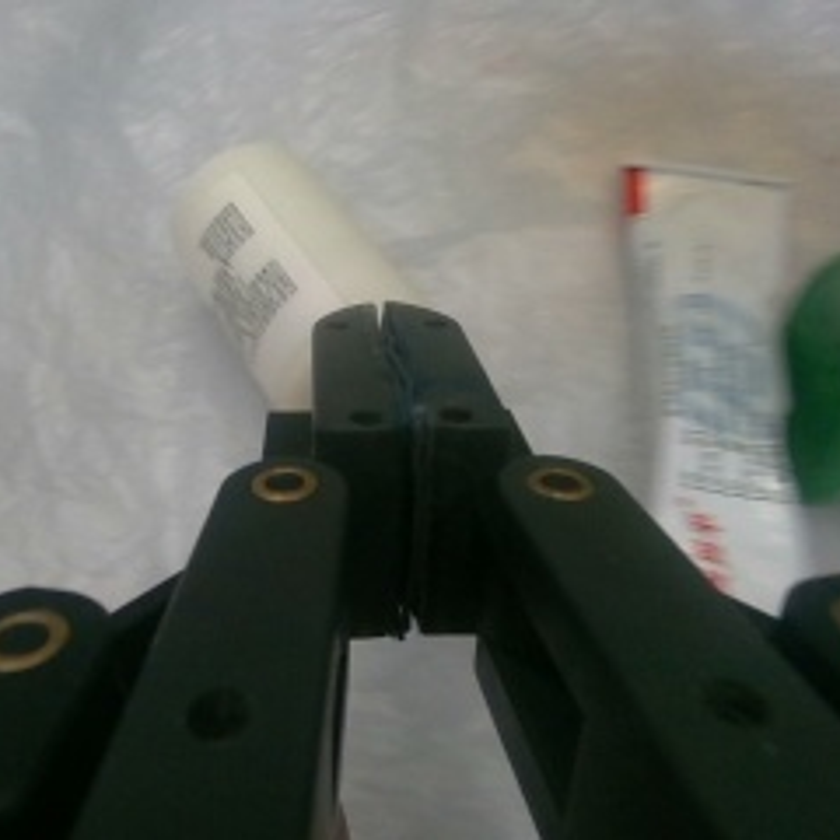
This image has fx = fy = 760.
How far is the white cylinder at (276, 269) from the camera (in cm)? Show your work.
Actual size: about 2.7 cm
Edges: (221, 316), (345, 212)
Size in pixels = sqrt((345 - 221)^2 + (316 - 212)^2) = 162 px
Distance = focal length * actual size / size in pixels = 760 * 2.7 / 162 = 12.7 cm
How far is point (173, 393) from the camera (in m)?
0.139
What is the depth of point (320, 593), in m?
0.062
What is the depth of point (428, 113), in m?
0.176
